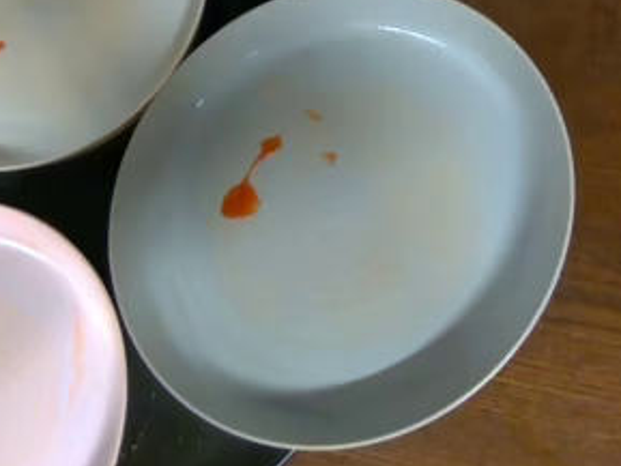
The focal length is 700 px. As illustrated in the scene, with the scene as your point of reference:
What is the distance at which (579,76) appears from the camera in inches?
12.24

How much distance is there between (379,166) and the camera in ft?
0.93

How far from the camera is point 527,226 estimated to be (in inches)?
10.00

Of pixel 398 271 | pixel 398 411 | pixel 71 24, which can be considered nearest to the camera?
pixel 398 411

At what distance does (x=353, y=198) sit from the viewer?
285mm

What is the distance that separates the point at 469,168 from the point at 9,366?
0.21m

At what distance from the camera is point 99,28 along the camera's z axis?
0.34m

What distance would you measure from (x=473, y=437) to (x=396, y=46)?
0.16m

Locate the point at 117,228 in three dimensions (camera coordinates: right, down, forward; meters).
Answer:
(-0.082, -0.002, 0.296)

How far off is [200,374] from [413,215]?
10.4 centimetres

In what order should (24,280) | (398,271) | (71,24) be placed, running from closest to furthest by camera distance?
(398,271) < (24,280) < (71,24)

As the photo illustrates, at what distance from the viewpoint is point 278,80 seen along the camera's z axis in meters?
0.31

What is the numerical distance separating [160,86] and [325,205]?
0.09 metres

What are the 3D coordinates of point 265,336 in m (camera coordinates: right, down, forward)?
(-0.018, 0.041, 0.283)

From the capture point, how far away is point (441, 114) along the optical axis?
0.28 m

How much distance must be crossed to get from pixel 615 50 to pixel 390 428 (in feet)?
0.66

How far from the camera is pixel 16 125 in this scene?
0.33 m

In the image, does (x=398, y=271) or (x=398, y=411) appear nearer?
(x=398, y=411)

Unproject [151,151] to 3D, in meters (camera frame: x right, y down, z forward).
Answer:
(-0.070, -0.036, 0.306)

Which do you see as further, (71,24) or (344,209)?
(71,24)

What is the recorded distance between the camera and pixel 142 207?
11.88 inches

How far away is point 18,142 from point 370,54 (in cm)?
17.2
